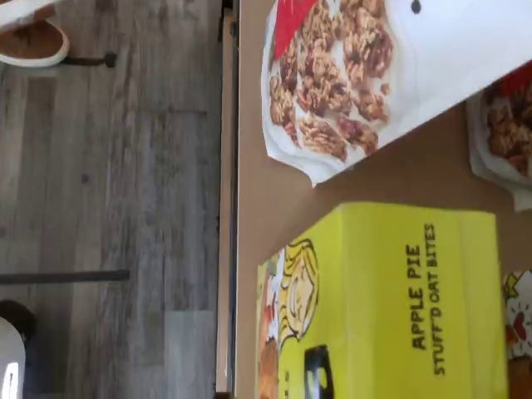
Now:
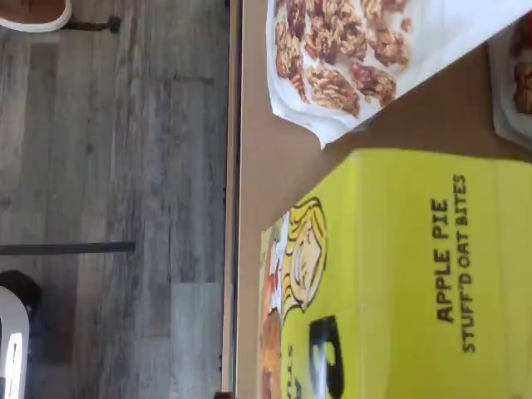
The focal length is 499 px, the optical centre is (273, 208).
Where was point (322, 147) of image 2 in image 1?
[313, 186]
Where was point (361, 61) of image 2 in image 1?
[346, 116]
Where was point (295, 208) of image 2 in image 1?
[290, 246]
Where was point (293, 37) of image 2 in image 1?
[286, 91]
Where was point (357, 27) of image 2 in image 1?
[343, 87]
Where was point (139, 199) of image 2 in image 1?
[133, 229]
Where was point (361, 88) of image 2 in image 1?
[347, 138]
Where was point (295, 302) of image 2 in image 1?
[291, 332]
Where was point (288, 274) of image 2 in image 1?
[284, 306]
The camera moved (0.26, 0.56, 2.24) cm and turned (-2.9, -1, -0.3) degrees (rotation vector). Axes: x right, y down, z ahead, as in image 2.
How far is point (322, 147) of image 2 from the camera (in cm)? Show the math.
Match in image 1: (313, 186)
Lens distortion: small
With the camera's turn undone = (313, 186) rotated by (2.9, 1, 0.3) degrees = (322, 161)
Parallax in y = 161 - 147 = 14 px
Pixels from centre = 161 - 208 = -47 px
Depth = (focal length · move down - pixels from centre · move ahead) / parallax = (499 · 0.56 - (-47) · 2.24) / 14 = (279.44 - (-105.28)) / 14 = 384.72 / 14 = 27.5 cm
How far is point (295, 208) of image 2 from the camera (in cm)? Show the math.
Match in image 1: (290, 246)
Lens distortion: small
With the camera's turn undone = (290, 246) rotated by (2.9, 1, 0.3) degrees = (299, 221)
Parallax in y = 221 - 208 = 13 px
Pixels from centre = 221 - 208 = 13 px
Depth = (focal length · move down - pixels from centre · move ahead) / parallax = (499 · 0.56 - 13 · 2.24) / 13 = (279.44 - 29.12) / 13 = 250.32 / 13 = 19.3 cm
